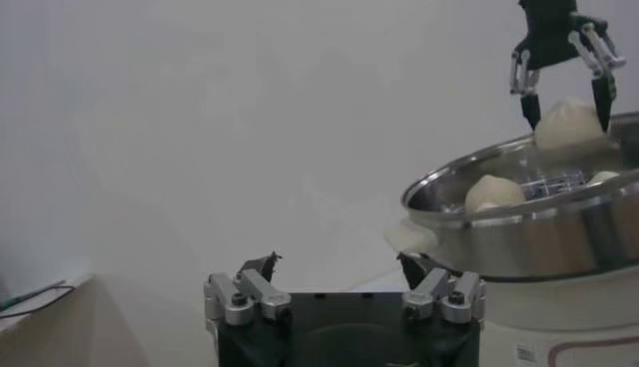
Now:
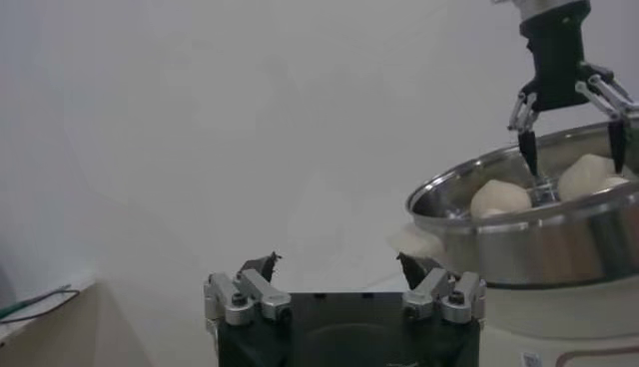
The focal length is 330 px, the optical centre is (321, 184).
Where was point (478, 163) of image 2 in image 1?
[473, 158]
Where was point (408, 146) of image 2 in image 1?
[404, 142]
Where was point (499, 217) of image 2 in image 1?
[493, 211]
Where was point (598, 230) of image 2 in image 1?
[591, 223]
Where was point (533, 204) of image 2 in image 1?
[527, 199]
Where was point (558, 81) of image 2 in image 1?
moved
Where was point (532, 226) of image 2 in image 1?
[526, 219]
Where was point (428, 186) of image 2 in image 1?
[424, 182]
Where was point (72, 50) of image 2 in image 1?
[66, 45]
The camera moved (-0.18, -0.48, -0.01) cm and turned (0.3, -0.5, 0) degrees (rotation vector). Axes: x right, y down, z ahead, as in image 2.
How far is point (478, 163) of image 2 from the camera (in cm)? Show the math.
Match in image 1: (473, 158)
Lens distortion: small
With the camera's turn undone = (473, 158) rotated by (-0.3, 0.5, 0) degrees = (476, 160)
Shift in y = 160 - 163 = -3 px, too small to triangulate
Depth ≈ 50.1 cm
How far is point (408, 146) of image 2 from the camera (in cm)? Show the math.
Match in image 1: (404, 142)
Lens distortion: small
With the camera's turn undone = (404, 142) rotated by (-0.3, 0.5, 0) degrees = (407, 144)
Shift in y = 144 - 146 = -2 px, too small to triangulate
Depth ≈ 70.3 cm
